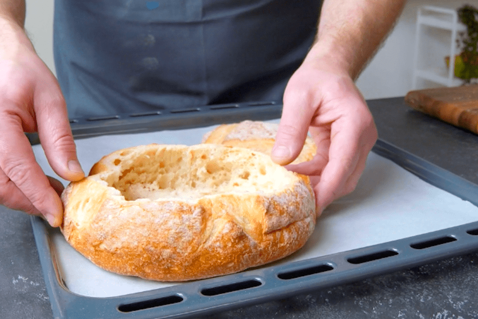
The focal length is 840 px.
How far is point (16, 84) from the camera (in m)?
0.830
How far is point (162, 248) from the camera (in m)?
0.775
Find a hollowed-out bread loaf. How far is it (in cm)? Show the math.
Pixel: (186, 212)
Edge pixels: (64, 214), (314, 208)
Apparent span = √((314 − 64)² + (214 − 208)²) = 250 px
Physical span ≈ 24.0 cm
Depth = focal length × physical span ÷ apparent span = 840 × 24.0 ÷ 250 = 80.6 cm
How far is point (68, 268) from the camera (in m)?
0.809
